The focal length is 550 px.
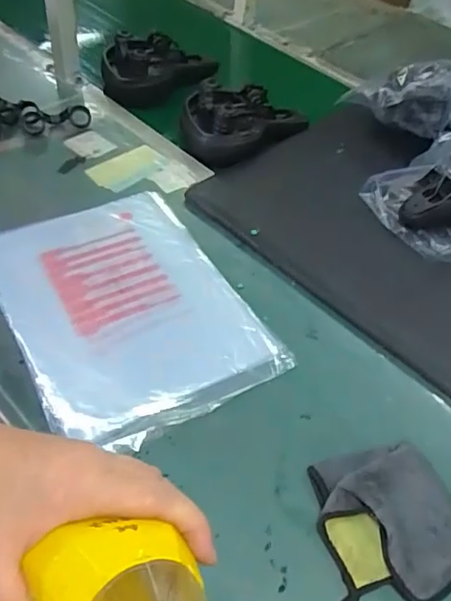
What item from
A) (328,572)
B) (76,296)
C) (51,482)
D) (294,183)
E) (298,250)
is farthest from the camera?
(294,183)

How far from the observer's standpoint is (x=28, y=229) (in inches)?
34.23

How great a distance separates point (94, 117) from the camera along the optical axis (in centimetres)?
107.9

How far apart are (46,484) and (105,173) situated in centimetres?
80.0

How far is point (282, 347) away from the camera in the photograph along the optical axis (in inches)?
30.40

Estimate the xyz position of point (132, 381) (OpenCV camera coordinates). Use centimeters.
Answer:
(-12.1, 10.6, 71.9)

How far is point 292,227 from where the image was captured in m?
0.92

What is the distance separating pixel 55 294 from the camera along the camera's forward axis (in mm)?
791

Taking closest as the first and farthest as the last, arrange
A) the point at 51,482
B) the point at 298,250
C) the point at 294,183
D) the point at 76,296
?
the point at 51,482 < the point at 76,296 < the point at 298,250 < the point at 294,183

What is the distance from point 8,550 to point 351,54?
1.51 meters

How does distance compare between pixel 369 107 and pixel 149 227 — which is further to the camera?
pixel 369 107

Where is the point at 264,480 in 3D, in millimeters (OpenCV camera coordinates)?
(47, 213, 652)

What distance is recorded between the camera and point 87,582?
238mm

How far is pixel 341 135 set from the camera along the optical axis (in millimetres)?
1093

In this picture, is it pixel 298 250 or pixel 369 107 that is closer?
pixel 298 250

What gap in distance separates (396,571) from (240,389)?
0.902 feet

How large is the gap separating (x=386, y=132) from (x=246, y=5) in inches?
21.23

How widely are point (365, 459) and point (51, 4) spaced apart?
3.441 ft

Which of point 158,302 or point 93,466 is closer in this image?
point 93,466

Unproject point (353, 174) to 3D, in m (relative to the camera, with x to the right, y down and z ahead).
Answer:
(0.237, -0.233, 1.020)

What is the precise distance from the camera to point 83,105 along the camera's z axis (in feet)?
3.50

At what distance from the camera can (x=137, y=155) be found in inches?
40.61

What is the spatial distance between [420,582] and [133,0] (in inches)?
62.72
